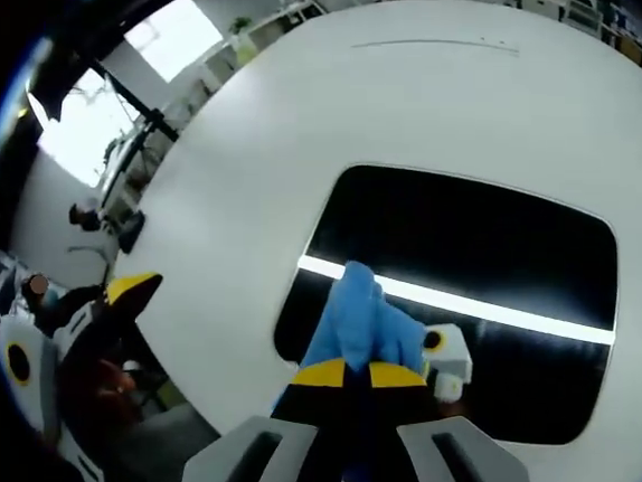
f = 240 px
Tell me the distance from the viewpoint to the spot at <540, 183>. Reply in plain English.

From the viewpoint of this photo, the spot at <540, 183> is 11.5 cm away.

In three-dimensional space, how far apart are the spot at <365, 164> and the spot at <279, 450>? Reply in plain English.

Going straight from the spot at <365, 164> to the spot at <279, 450> covers 18.7 cm.

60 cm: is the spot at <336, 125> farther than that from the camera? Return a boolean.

False

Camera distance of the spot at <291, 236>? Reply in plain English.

The range from the camera to the spot at <291, 236> is 19.2 cm.

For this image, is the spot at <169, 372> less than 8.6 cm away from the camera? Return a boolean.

False

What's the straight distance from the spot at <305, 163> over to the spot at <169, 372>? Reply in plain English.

The segment joining the spot at <305, 163> and the spot at <169, 372> has a length of 27.7 cm.

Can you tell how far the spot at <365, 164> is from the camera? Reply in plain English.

In this image, the depth of the spot at <365, 164> is roughly 18.2 cm.

